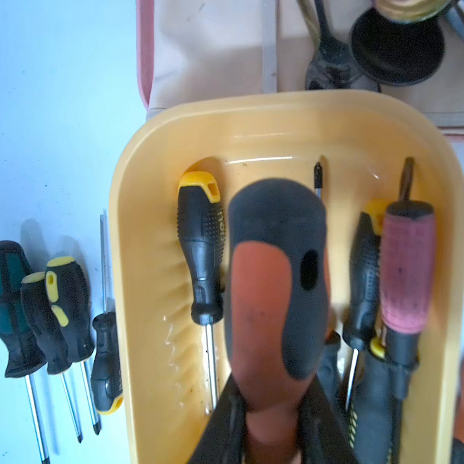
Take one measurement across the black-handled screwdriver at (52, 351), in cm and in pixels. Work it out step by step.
Physical size ~ 16.1 cm
Edges: (29, 274), (80, 442)
Size in the image = sqrt((80 - 29)**2 + (442 - 274)**2) = 176 px
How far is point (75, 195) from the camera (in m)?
0.214
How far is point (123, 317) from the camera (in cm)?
13.8
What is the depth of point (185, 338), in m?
0.186
